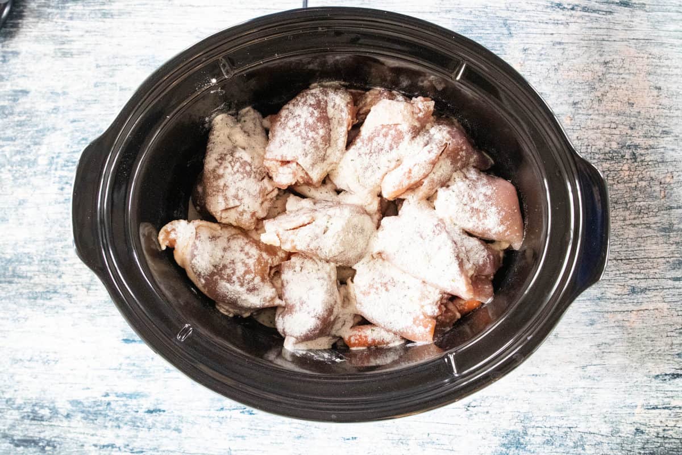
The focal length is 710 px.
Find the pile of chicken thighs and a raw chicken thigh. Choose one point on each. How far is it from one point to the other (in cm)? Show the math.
Pile of chicken thighs: pixel (346, 220), depth ≈ 53.1 cm
Raw chicken thigh: pixel (224, 264), depth ≈ 54.0 cm
Offset in the image plane ≈ 9.8 cm
Depth offset = 54.0 − 53.1 = 0.9 cm
Straight-line distance = √(offset in the image plane² + depth offset²) = √(9.8² + 0.9²) = 9.8 cm
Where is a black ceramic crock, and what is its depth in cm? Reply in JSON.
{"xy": [265, 81], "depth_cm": 54.9}
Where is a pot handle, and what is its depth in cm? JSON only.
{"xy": [592, 227], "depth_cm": 50.3}
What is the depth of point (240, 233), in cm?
55.9
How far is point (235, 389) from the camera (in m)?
0.504
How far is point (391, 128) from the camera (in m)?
0.537
